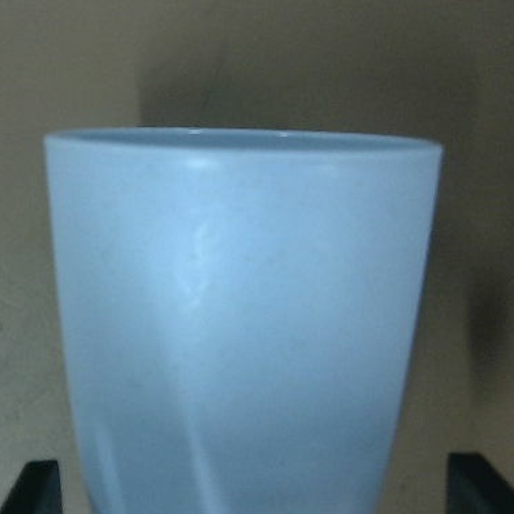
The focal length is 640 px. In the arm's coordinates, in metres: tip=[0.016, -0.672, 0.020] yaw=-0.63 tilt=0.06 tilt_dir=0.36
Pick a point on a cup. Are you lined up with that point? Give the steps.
Cup: pixel (241, 267)
Where the gripper would land: (249, 471)
Gap right in the image: about -0.006 m
Gap up in the image: about 0.057 m
Image right, in the arm's axes = (cos(yaw), sin(yaw)) = (cos(-0.63), sin(-0.63)) = (0.808, -0.589)
Image up, in the arm's axes = (-sin(yaw), cos(yaw)) = (0.589, 0.808)
Move = gap right * image right + gap up * image up = -0.006 * (0.808, -0.589) + 0.057 * (0.589, 0.808) = (0.029, 0.050) m
New position = tip + move = (0.016, -0.672) + (0.029, 0.050) = (0.045, -0.622) m
Distance to move = sqrt(0.029^2 + 0.050^2) = 0.058 m
Lined up (within 0.02 m)? 0.058 >= 0.02, so no
